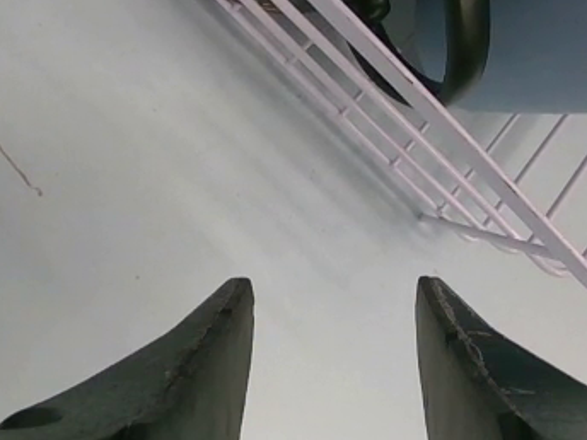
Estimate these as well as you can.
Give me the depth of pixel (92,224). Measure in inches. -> roughly 9.7 in
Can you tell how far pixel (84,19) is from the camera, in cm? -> roughly 24.7 cm
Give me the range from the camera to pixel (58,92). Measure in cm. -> roughly 24.4 cm
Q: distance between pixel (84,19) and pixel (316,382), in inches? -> roughly 6.6 in
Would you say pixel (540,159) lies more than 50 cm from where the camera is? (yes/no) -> no
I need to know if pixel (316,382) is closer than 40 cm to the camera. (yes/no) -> yes
